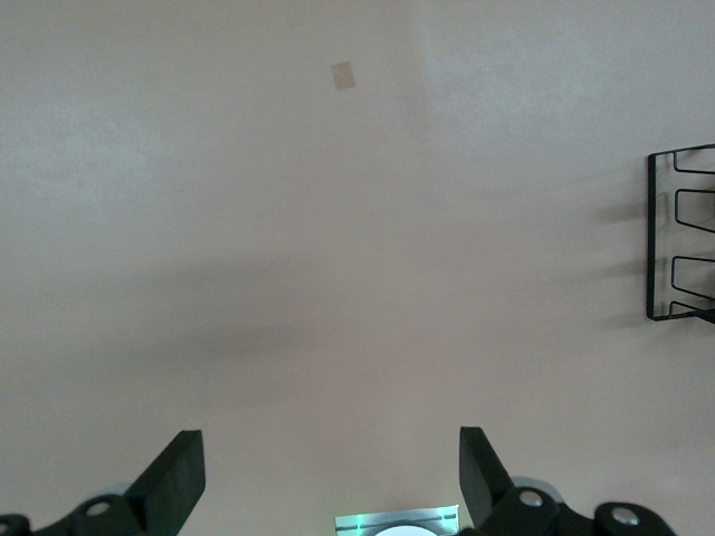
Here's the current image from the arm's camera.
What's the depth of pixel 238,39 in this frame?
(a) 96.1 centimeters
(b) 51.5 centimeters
b
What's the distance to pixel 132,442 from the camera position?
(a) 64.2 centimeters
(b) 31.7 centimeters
a
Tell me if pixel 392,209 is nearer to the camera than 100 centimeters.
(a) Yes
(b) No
a
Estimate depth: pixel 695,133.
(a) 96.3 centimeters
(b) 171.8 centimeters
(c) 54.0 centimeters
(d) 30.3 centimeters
c
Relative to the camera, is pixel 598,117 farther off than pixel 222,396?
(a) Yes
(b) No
b
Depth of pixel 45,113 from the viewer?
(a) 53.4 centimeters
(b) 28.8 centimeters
a
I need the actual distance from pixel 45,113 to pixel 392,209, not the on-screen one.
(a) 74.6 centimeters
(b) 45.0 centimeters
b
